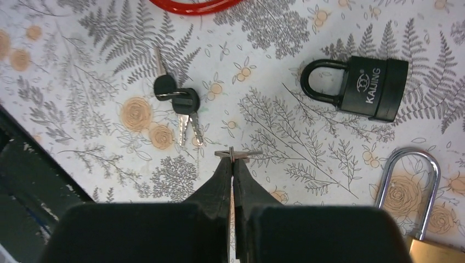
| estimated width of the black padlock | 5.1 cm |
